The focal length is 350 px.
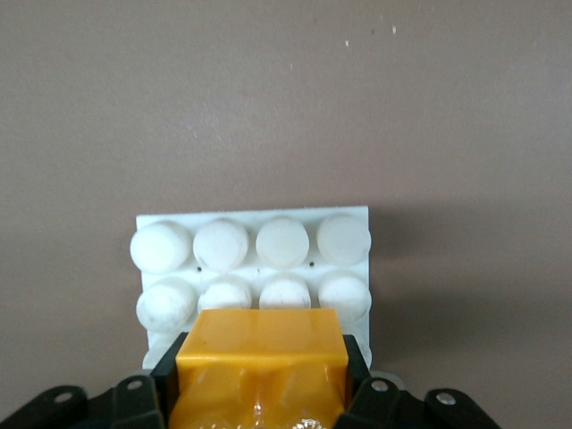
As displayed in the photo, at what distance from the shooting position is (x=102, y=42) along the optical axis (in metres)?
0.180

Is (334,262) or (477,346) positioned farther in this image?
(477,346)

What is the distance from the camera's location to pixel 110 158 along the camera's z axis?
189 mm

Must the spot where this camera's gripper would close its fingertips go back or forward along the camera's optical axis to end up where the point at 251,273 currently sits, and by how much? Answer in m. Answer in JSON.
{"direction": "forward", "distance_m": 0.026}

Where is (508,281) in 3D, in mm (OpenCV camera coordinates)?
(129, 37, 203)

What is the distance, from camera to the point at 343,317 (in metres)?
0.182

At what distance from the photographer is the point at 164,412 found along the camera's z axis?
0.384 ft

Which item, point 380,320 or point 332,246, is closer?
point 332,246

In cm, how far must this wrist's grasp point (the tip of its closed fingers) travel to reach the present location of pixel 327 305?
3.9

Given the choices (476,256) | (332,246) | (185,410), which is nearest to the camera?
(185,410)

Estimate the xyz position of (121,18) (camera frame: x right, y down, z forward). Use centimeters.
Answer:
(-8.7, -10.4, 17.8)

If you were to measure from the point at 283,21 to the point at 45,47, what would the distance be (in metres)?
0.126

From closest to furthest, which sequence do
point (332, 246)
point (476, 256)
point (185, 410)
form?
point (185, 410) < point (332, 246) < point (476, 256)

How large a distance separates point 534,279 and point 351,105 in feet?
0.487

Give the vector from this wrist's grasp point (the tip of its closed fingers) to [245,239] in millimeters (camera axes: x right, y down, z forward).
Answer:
(-12, -52, 16)

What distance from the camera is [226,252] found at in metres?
0.176

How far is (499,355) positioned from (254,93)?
0.693 ft

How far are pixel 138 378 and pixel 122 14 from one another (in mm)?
175

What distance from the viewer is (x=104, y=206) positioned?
0.630ft

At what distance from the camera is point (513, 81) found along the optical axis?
0.187 m

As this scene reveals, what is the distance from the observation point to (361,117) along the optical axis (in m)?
0.188

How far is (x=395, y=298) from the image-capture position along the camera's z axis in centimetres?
20.2

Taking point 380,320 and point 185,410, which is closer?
point 185,410

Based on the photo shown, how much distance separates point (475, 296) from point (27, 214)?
0.858ft

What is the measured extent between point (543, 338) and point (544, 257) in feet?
0.165

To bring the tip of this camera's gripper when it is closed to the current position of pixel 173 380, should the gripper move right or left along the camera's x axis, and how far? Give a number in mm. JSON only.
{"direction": "left", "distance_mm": 32}

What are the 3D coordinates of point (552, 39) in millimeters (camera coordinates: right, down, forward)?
(141, -96, 184)
